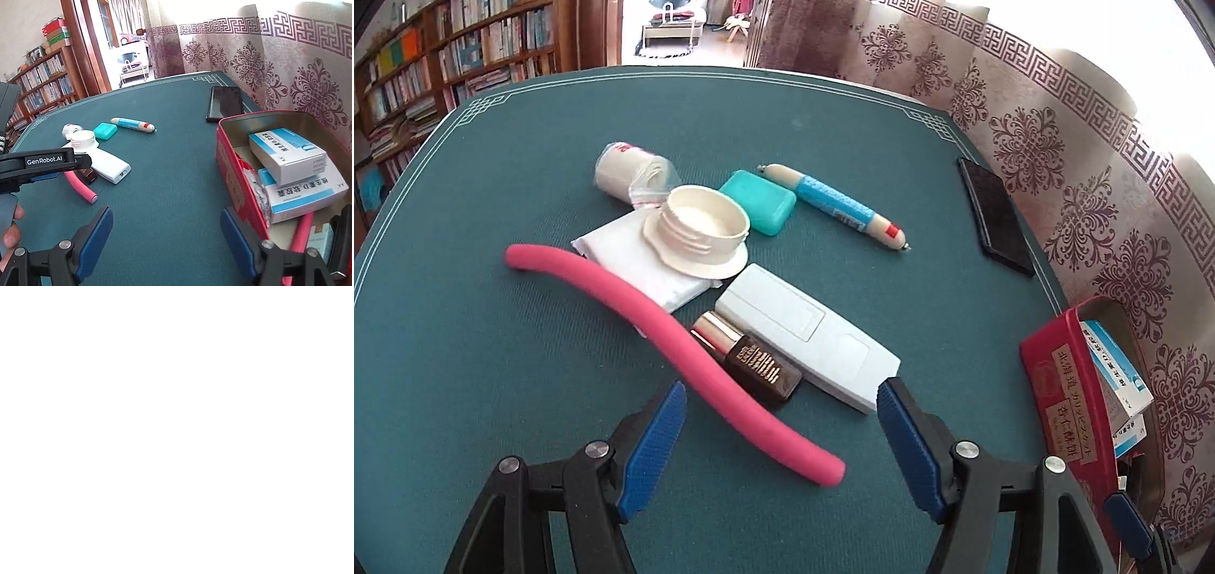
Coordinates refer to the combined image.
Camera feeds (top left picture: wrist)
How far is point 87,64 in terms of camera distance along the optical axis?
1568mm

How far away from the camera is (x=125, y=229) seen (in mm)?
184

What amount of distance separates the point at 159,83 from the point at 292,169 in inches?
19.20

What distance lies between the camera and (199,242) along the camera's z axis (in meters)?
0.162

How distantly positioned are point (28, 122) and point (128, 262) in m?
2.268

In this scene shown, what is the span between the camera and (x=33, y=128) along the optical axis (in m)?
0.506

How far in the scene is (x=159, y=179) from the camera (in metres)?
0.241

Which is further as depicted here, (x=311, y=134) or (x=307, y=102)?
(x=307, y=102)

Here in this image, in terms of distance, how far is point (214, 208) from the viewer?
193mm

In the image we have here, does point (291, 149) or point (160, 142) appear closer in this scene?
point (291, 149)

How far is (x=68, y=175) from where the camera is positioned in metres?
0.235

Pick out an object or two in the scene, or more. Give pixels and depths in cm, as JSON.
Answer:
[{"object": "red tin container", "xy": [229, 162], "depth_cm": 18.9}, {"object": "black phone", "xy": [226, 103], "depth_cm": 37.0}]

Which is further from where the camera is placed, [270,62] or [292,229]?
[270,62]

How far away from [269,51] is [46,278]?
480 millimetres

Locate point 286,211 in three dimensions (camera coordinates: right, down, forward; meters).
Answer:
(0.114, 0.065, 0.139)

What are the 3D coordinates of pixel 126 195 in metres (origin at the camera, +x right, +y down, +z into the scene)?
(-0.068, 0.072, 0.225)

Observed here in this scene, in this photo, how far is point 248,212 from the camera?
0.458 ft

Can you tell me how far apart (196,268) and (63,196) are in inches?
9.19
